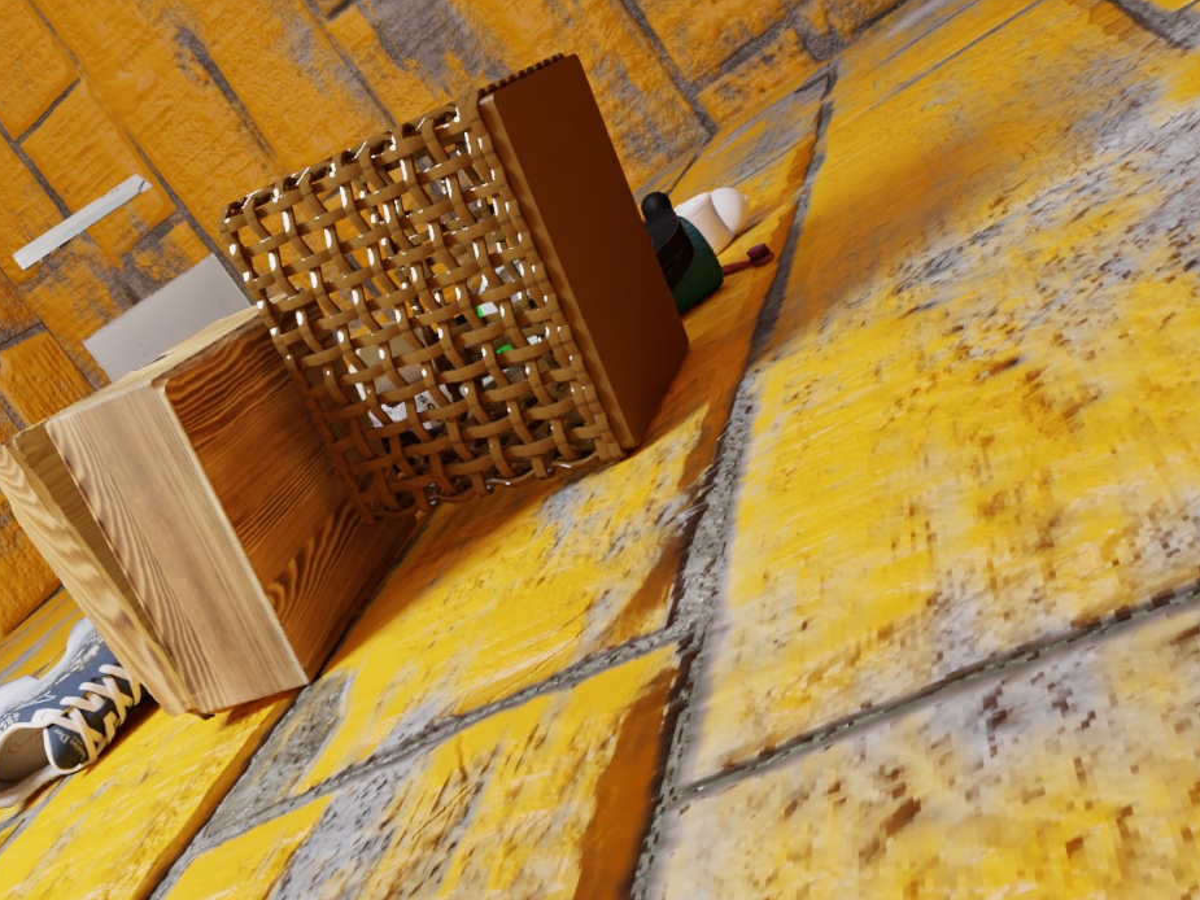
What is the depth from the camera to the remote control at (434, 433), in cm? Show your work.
Opposite edges: (382, 442), (487, 443)
Real size parallel to the image plane: about 9.3 cm
Apparent size = sqrt((487 - 382)^2 + (443 - 442)^2) = 105 px
Focal length: about 1190 px
Depth = focal length * real size / apparent size = 1190 * 9.3 / 105 = 105.4 cm
